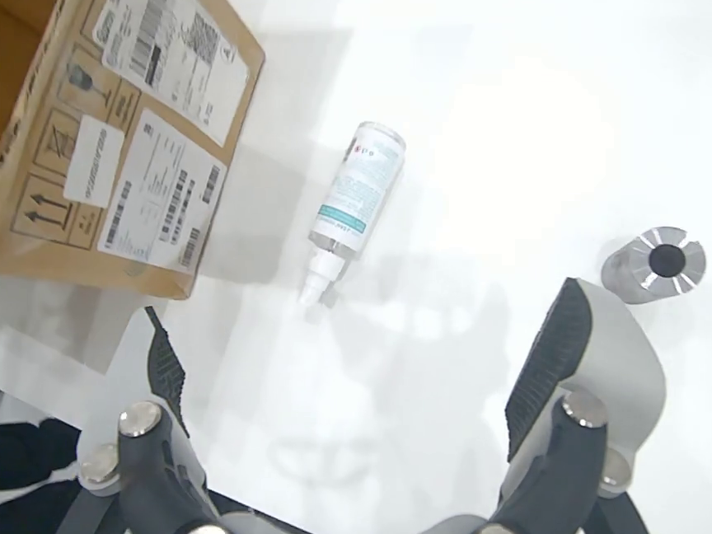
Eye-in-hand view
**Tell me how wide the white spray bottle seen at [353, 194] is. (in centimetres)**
Roughly 4.1 centimetres.

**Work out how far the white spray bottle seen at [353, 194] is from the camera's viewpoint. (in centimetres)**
Roughly 27.8 centimetres.

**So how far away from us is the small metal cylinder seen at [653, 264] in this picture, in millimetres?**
Roughly 210 millimetres.

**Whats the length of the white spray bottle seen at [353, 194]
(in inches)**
Roughly 5.6 inches.

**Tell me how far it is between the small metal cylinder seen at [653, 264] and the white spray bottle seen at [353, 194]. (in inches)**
Roughly 7.3 inches.

